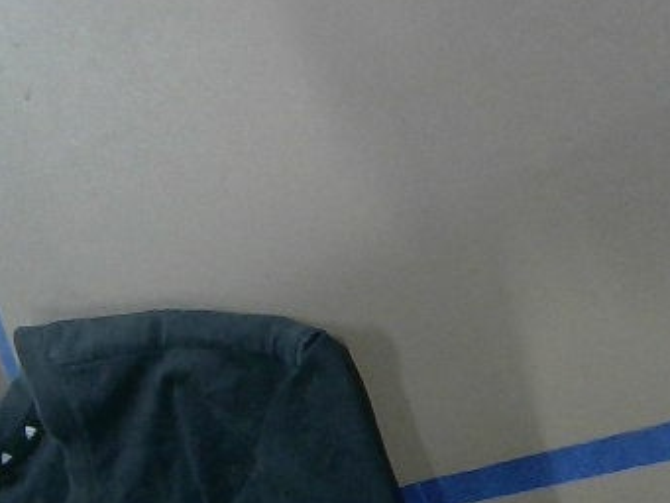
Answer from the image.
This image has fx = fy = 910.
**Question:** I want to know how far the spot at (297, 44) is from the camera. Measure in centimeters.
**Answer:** 28.1 centimeters.

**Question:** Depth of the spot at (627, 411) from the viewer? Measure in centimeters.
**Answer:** Its depth is about 23.8 centimeters.

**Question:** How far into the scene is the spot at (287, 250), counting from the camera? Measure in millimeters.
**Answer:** About 297 millimeters.

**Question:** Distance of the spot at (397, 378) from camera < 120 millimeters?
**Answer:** Nope

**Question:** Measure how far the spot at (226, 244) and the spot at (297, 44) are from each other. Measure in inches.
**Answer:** About 2.9 inches, straight-line.

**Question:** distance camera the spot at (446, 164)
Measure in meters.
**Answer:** It's roughly 0.257 meters from the lens.

